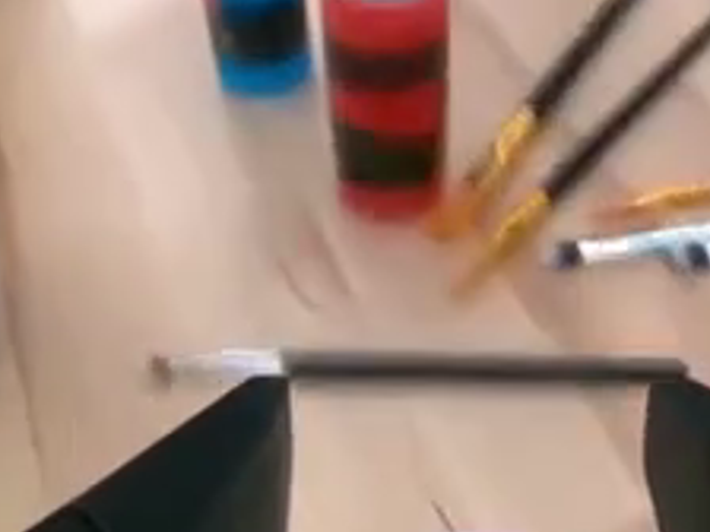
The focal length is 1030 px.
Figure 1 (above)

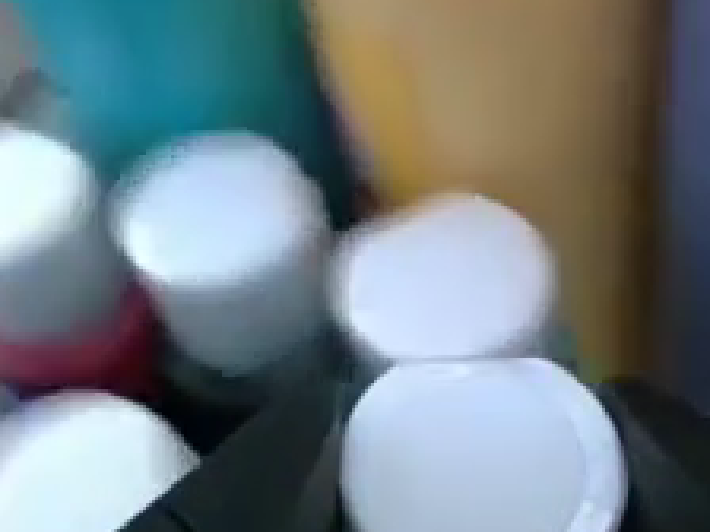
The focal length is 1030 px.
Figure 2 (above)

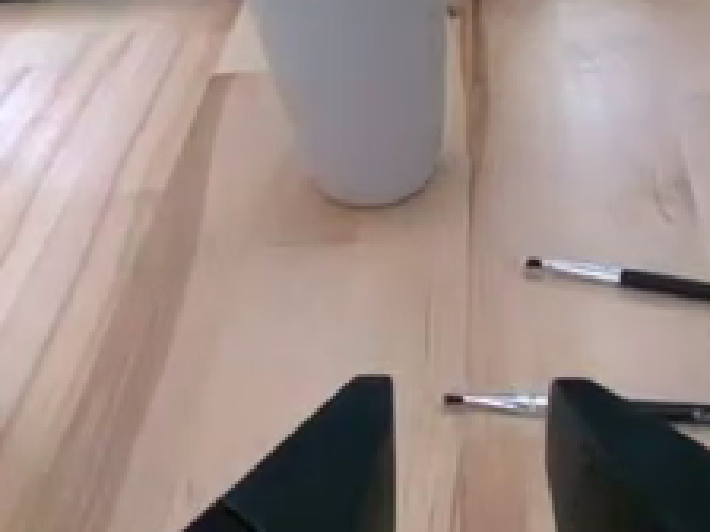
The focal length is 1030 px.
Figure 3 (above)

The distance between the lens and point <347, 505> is 0.076 m.
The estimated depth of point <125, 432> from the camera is 0.355 m.
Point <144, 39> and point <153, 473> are 0.327 m apart.
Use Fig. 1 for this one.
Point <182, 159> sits 0.329 m from the camera.
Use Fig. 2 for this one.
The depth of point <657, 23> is 0.122 m.
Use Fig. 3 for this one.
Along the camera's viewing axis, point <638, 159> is 0.441 m out.
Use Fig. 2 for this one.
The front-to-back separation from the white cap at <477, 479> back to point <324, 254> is 0.049 m.
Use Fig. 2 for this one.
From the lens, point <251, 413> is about 0.150 m away.
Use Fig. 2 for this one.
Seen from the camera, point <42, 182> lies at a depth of 0.147 m.
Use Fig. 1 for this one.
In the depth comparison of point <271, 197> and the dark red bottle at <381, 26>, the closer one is the dark red bottle at <381, 26>.
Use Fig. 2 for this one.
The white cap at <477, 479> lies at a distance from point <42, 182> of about 0.084 m.
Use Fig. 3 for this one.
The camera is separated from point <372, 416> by 0.095 m.
